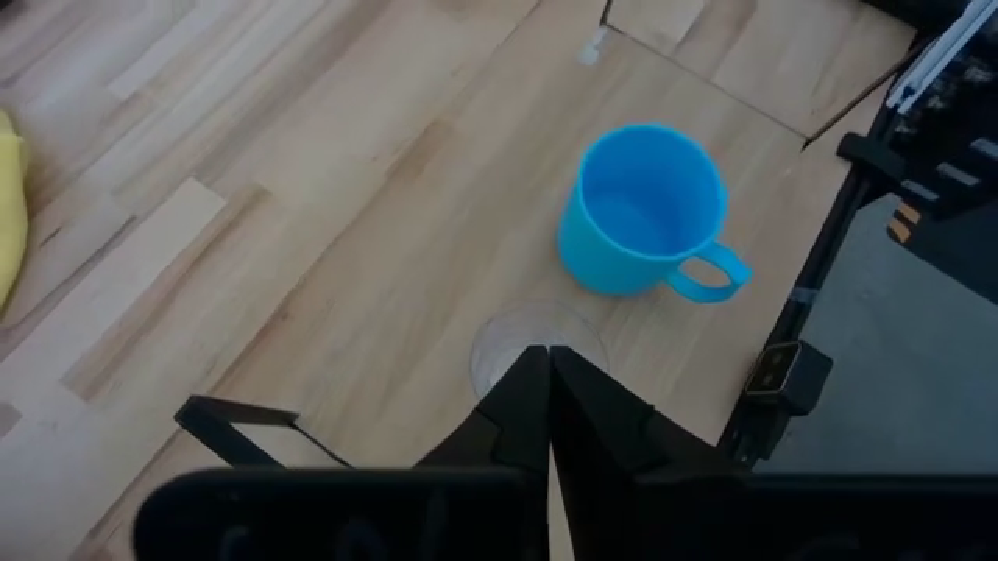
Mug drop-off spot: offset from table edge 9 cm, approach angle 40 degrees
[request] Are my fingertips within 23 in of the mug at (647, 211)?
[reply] yes
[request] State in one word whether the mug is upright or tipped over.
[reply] Upright
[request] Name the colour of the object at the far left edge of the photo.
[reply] Yellow
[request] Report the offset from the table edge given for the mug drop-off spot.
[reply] 9 cm
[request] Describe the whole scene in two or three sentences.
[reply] A blue mug with a handle stands on a light wooden surface, with a faint clear disc lying near it. Black gripper jaws reach in from the bottom of the view, and part of a yellow object shows at the left edge. Black equipment and a grey area are visible on the right.
